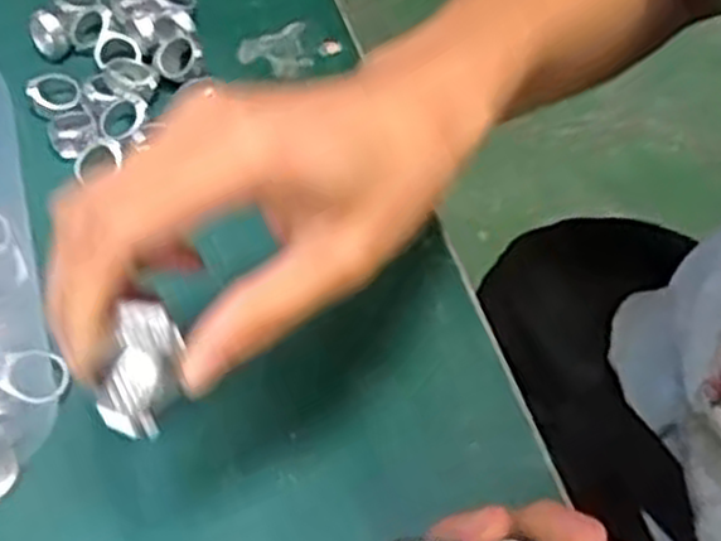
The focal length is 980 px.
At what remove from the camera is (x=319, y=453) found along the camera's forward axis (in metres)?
0.338

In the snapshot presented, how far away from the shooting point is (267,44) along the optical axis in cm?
44.5

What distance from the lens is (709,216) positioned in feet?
4.558

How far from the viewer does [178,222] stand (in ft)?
0.795

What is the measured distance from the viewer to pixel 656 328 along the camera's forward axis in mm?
461

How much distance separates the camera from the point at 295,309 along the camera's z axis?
263 mm

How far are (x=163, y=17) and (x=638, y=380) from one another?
27.2 centimetres

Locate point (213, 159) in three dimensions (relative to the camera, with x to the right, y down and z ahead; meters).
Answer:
(-0.038, -0.028, 0.248)

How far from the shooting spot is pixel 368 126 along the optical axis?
0.864ft

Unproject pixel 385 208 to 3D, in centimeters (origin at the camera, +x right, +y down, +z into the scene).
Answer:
(0.7, -1.7, 26.7)

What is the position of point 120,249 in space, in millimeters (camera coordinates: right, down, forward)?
(-59, -5, 239)

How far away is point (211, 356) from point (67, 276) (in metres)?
0.043

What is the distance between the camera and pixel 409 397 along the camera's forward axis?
34.7 cm

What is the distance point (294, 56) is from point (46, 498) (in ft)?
0.723

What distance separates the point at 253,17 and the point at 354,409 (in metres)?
0.207

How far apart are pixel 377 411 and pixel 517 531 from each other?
0.103 m

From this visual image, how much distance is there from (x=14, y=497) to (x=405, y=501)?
0.435 feet

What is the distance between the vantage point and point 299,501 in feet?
1.084
